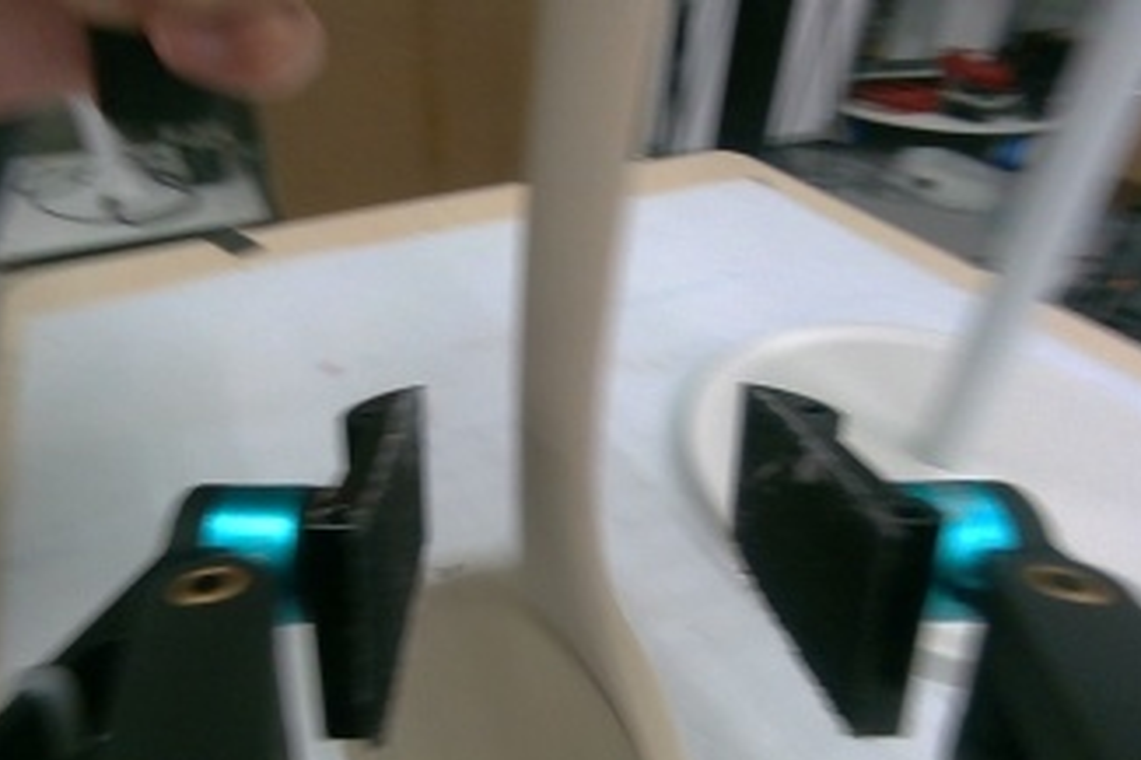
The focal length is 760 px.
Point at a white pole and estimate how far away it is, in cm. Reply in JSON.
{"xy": [1114, 75], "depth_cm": 21.5}
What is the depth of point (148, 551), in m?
0.286
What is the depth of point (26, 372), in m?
0.383
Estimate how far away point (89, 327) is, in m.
0.418
